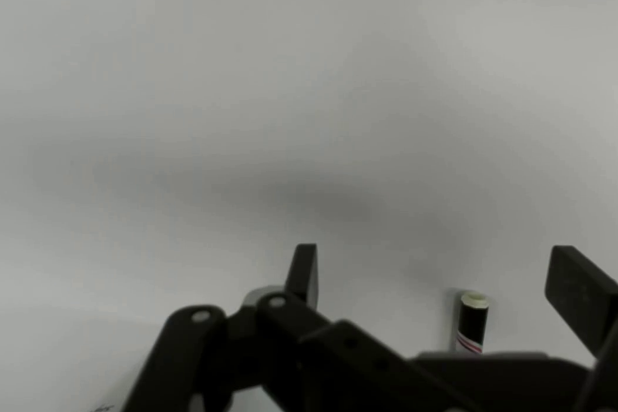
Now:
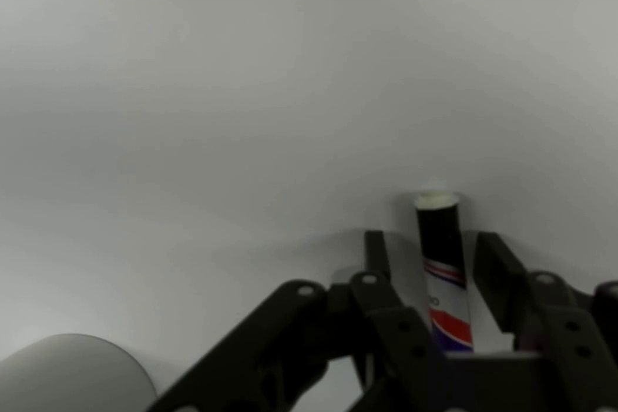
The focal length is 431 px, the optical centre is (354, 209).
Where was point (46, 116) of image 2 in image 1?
[237, 188]
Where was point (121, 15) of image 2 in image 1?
[308, 139]
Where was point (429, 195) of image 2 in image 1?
[474, 297]
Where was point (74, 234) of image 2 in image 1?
[230, 265]
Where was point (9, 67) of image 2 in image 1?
[222, 152]
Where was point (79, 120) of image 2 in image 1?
[258, 195]
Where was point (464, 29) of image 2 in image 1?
[519, 198]
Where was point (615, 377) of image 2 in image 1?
on the gripper
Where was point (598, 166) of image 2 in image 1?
hidden
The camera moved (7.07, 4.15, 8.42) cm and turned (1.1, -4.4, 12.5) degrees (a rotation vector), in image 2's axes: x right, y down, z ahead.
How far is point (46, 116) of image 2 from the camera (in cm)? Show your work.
Match in image 1: (237, 188)
Lens distortion: small
With the camera's turn undone = (237, 188) rotated by (-1.1, 4.4, -12.5) degrees = (271, 218)
Disparity in x = 271 − 46 = 225 px
Pixels from centre = 271 − 354 = -83 px
Depth = (focal length × move right − pixels from centre × move ahead) / disparity = (431 × 7.07 − (-83) × 8.42) / 225 = (3047.17 − (-698.86)) / 225 = 3746.03 / 225 = 16.6 cm
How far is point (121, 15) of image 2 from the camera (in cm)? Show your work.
Match in image 1: (308, 139)
Lens distortion: small
With the camera's turn undone = (308, 139) rotated by (-1.1, 4.4, -12.5) degrees = (328, 156)
Disparity in x = 328 − 121 = 207 px
Pixels from centre = 328 − 354 = -26 px
Depth = (focal length × move right − pixels from centre × move ahead) / disparity = (431 × 7.07 − (-26) × 8.42) / 207 = (3047.17 − (-218.92)) / 207 = 3266.09 / 207 = 15.8 cm
